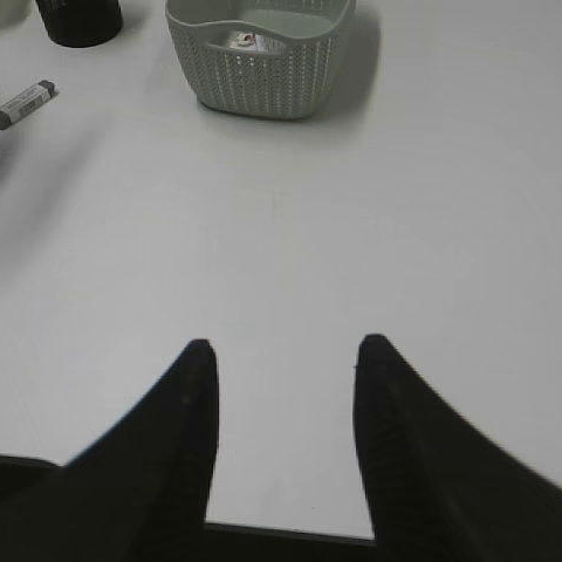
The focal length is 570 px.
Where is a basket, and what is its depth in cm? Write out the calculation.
Pixel: (259, 60)
Endpoints: (179, 60), (342, 60)
Size in the image = 342 − 179 = 163 px
Actual size ≈ 13.6 cm
Depth = focal length × actual size ÷ size in the image = 570 × 13.6 ÷ 163 = 47.6 cm
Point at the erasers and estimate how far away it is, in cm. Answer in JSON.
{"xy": [27, 104], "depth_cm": 51.2}
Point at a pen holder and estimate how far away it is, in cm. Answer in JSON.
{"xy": [80, 18], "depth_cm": 56.1}
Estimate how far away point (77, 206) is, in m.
0.45
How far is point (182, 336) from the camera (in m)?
0.38
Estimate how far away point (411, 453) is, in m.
0.08
